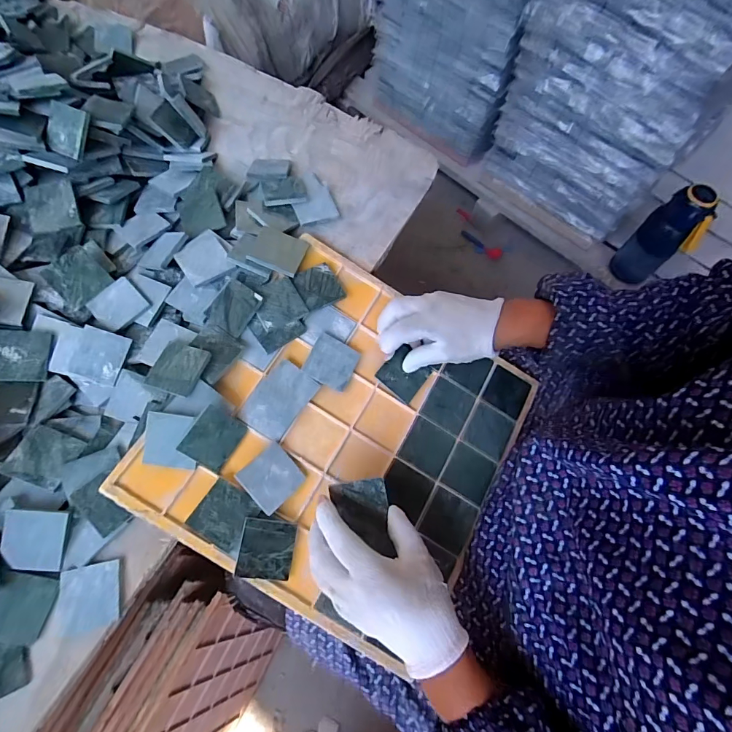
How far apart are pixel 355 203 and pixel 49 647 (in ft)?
1.745

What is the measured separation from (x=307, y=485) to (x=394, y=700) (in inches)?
8.05

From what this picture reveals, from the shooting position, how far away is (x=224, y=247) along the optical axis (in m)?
0.444

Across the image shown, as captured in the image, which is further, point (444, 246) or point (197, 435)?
point (444, 246)

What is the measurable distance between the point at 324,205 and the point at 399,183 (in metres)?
0.105

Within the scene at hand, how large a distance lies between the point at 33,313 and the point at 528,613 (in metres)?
0.528

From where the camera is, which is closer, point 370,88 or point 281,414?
point 281,414

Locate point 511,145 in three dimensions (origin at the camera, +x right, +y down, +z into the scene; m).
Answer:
(0.325, -0.493, 0.918)

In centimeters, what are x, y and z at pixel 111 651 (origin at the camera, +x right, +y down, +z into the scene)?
(-27.8, 31.2, 44.8)

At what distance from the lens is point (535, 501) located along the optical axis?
33.2 centimetres

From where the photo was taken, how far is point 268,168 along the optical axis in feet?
1.669

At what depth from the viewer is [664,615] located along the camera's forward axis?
0.216m

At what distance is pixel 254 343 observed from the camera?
1.371 ft

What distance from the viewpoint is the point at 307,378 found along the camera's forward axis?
41.7cm

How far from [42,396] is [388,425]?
1.114 ft

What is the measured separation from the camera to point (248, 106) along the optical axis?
571mm

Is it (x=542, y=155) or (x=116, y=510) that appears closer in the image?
(x=116, y=510)

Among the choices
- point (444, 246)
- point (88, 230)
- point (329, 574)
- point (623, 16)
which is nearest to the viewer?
point (329, 574)

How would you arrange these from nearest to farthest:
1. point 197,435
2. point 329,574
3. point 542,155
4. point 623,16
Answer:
1. point 329,574
2. point 197,435
3. point 623,16
4. point 542,155

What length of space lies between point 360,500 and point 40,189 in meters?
0.465

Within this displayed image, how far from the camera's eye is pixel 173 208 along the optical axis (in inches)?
18.63

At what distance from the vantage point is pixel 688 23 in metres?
0.575

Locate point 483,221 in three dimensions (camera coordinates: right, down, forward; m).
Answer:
(0.301, -0.370, 1.049)
